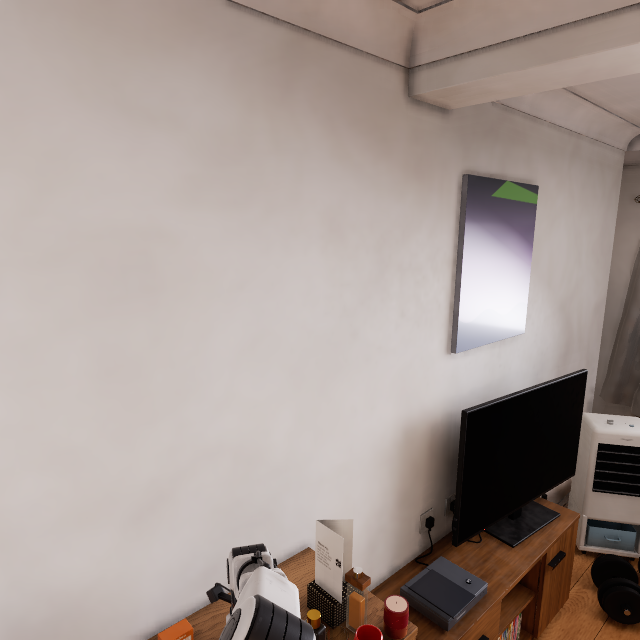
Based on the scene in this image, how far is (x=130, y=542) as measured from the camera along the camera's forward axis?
3.572 feet

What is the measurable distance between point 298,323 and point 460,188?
0.884m

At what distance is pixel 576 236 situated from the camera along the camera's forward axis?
260.4 cm

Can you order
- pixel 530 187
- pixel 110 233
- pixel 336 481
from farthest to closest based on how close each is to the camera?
pixel 530 187, pixel 336 481, pixel 110 233

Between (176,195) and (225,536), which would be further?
(225,536)

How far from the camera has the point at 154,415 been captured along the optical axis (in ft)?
3.553

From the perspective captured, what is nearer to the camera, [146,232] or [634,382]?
[146,232]

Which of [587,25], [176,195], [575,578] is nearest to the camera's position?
[176,195]

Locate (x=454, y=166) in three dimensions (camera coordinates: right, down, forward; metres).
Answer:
(0.486, -0.554, 1.732)

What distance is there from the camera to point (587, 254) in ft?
9.039

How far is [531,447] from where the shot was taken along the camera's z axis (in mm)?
2127

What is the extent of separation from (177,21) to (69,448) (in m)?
0.900

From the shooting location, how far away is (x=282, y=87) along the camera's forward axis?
46.67 inches

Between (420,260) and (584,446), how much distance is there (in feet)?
5.990

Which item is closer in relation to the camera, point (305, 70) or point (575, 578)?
point (305, 70)

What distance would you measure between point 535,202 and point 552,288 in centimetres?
54.9

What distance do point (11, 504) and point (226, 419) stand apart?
0.475 metres

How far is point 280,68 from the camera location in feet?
3.849

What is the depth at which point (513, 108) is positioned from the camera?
194.4 centimetres

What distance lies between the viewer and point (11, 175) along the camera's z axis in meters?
0.834

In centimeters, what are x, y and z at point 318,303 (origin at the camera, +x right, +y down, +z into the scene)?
(-0.4, -4.7, 137.6)

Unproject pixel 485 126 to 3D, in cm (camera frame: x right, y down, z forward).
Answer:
(63.2, -73.9, 183.2)

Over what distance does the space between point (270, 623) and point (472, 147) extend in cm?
172.4
